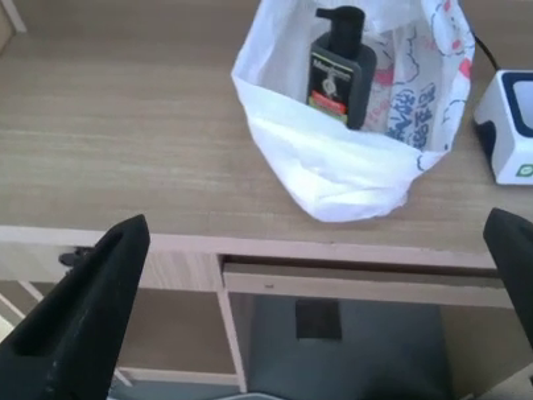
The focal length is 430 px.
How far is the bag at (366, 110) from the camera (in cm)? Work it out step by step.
Real size ≈ 20.9 cm
Edges: (246, 110), (463, 110)
Apparent size = 463 - 246 = 217 px
Depth = focal length * real size / apparent size = 430 * 20.9 / 217 = 41.4 cm
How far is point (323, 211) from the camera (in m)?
0.411
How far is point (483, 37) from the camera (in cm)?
62.3
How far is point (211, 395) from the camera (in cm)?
102.1
